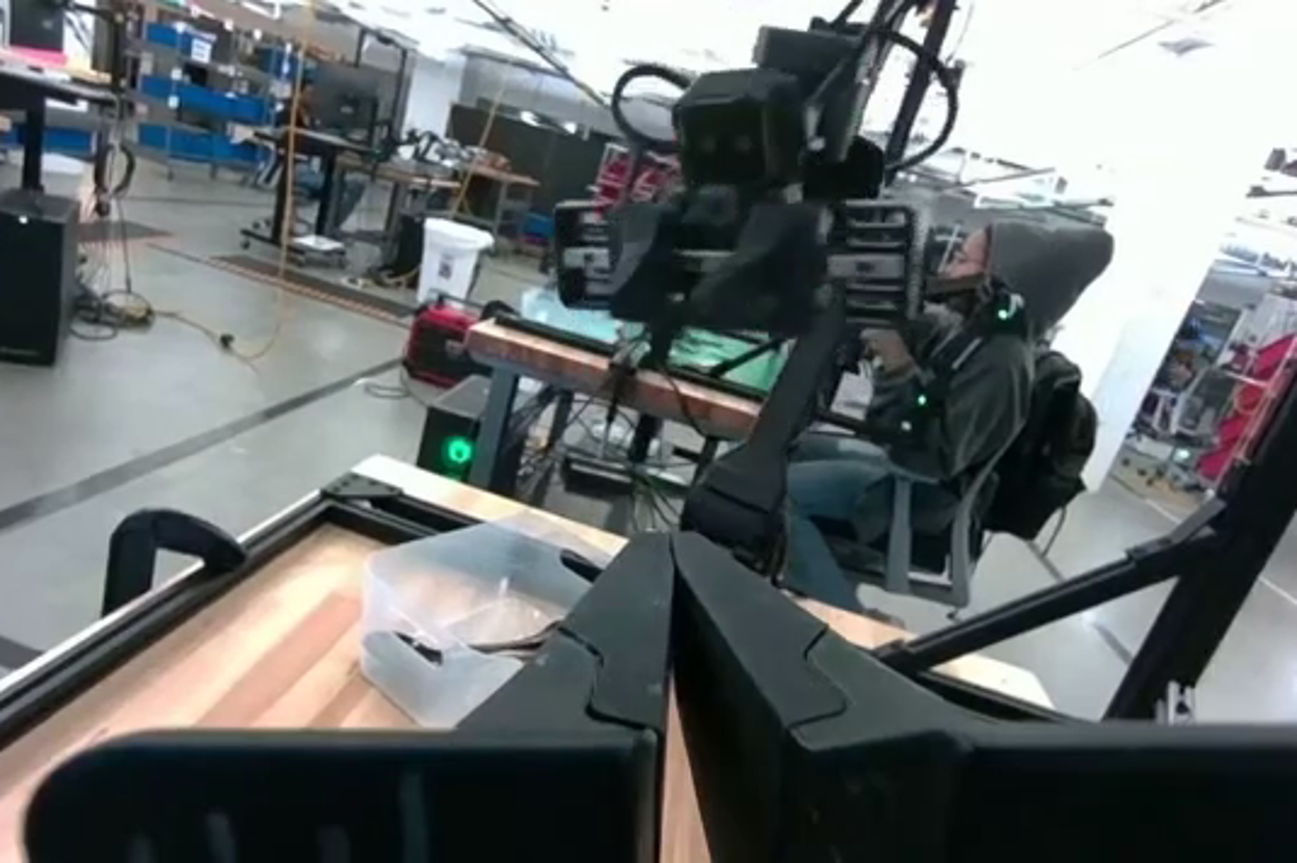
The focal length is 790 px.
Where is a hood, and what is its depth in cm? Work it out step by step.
Location: (1048, 260)
Edge pixels: (1050, 226), (1050, 328)
Size in pixels = 328 - 226 = 102 px
Actual size ≈ 22.1 cm
Distance = focal length * actual size / size in pixels = 790 * 22.1 / 102 = 171.2 cm
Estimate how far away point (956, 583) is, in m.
2.022
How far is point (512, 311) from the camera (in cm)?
196.2
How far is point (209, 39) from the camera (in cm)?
514.9
